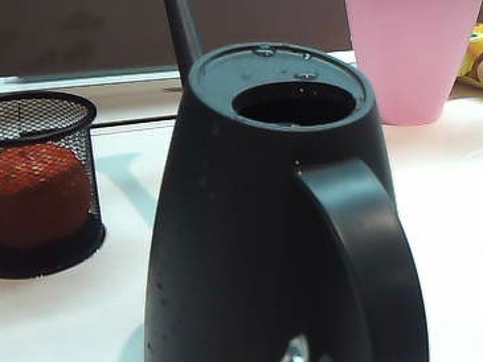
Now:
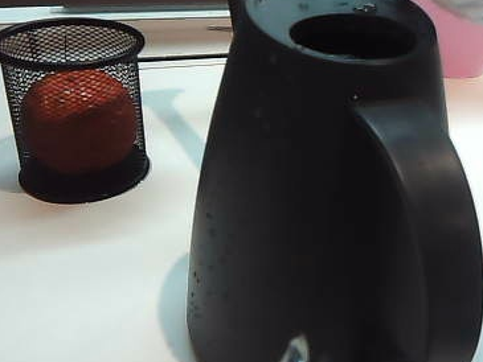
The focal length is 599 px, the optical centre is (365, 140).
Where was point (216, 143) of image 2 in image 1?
[164, 214]
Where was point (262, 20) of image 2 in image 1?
[205, 92]
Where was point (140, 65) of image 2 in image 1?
[96, 132]
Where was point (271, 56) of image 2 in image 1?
[214, 127]
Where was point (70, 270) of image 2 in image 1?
[25, 348]
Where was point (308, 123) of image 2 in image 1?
[253, 190]
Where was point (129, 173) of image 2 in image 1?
[84, 244]
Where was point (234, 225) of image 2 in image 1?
[186, 294]
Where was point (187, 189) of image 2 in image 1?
[144, 255]
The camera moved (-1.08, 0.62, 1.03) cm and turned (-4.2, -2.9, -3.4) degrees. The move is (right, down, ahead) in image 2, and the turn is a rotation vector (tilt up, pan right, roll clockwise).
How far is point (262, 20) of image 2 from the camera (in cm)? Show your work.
Match in image 1: (205, 92)
Lens distortion: small
With the camera's turn undone = (205, 92) rotated by (4.2, 2.9, 3.4) degrees = (240, 40)
Disparity in x = 240 − 262 = -22 px
Pixels from centre = 240 − 365 = -125 px
Depth = (focal length × move right − pixels from centre × move ahead) ÷ disparity = (599 × (-1.08) − (-125) × 1.03) ÷ (-22) = (-646.92 − (-128.75)) ÷ (-22) = -518.17 ÷ (-22) = 23.6 cm
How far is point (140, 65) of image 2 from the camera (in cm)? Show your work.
Match in image 1: (96, 132)
Lens distortion: small
With the camera's turn undone = (96, 132) rotated by (4.2, 2.9, 3.4) degrees = (133, 74)
Disparity in y = 74 − 65 = 9 px, too small to triangulate
Depth ≈ 60.1 cm
